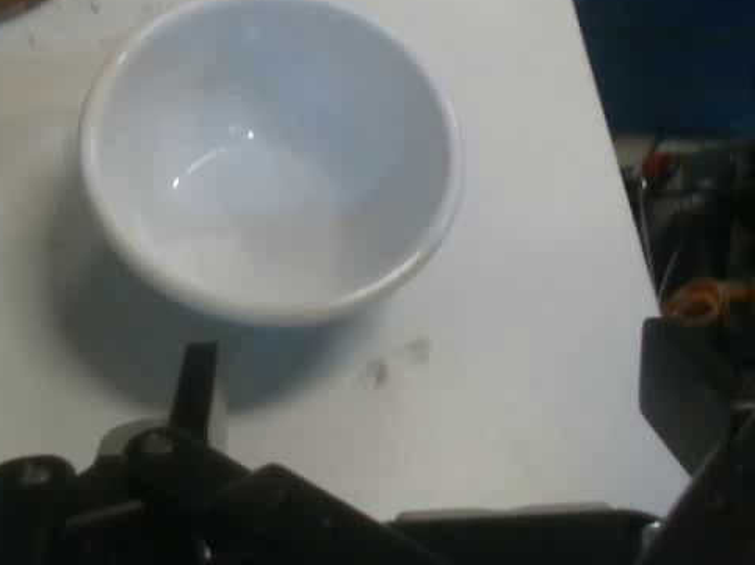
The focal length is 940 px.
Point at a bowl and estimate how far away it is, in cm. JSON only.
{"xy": [268, 155], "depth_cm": 41.1}
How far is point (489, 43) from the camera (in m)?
0.477
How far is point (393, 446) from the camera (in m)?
0.370
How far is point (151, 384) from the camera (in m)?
0.374
